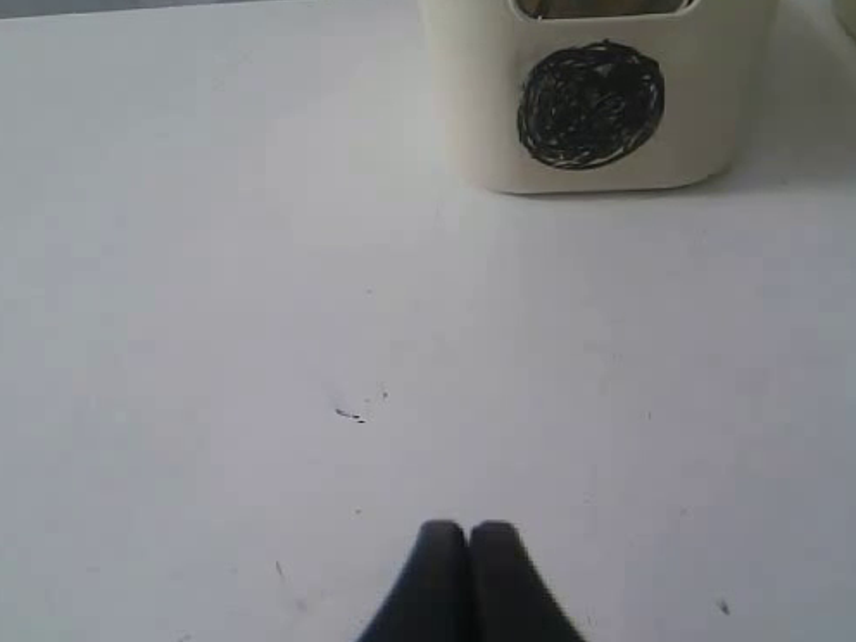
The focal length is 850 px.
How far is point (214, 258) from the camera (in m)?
0.38
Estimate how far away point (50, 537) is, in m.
0.27
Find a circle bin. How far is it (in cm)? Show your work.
Pixel: (597, 102)
Endpoints: (437, 87), (751, 87)
Size in the image = 751 − 437 = 314 px
Real size ≈ 13.5 cm
Distance = focal length × real size / size in the image = 850 × 13.5 / 314 = 36.5 cm
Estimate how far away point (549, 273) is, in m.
0.36
